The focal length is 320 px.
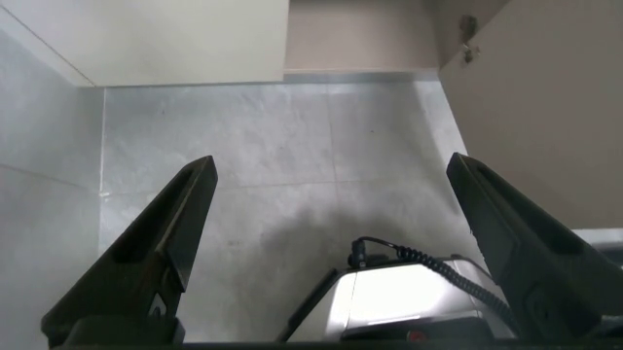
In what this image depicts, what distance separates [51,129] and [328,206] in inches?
22.26

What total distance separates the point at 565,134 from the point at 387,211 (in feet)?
1.289

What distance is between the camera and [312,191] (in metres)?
0.773

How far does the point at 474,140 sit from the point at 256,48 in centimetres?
50.3

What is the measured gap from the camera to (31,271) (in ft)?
1.626

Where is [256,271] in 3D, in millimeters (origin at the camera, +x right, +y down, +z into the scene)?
(-120, 215, 726)

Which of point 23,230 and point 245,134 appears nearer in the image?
point 23,230

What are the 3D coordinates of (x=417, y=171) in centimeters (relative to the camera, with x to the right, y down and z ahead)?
(28.0, -1.7, 81.8)

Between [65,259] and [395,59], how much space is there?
77.7 centimetres

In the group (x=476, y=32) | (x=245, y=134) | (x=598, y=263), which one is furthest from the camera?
(x=245, y=134)

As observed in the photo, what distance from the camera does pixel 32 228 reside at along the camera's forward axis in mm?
501

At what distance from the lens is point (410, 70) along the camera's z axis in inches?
28.24

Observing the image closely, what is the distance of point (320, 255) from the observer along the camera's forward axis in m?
0.750

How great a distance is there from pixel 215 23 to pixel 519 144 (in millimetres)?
570

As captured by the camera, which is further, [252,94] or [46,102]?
[252,94]

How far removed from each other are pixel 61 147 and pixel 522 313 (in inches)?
28.23

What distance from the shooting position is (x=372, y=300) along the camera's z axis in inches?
20.15

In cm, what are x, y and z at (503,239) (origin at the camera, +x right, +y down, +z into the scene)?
(5.8, 1.8, 9.4)

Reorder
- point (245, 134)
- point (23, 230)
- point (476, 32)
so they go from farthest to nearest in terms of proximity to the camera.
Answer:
point (245, 134) > point (476, 32) > point (23, 230)

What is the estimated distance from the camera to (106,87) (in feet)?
2.368

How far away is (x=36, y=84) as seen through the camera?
20.11 inches

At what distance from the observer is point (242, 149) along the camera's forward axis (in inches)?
30.05

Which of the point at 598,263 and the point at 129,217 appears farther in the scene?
the point at 129,217
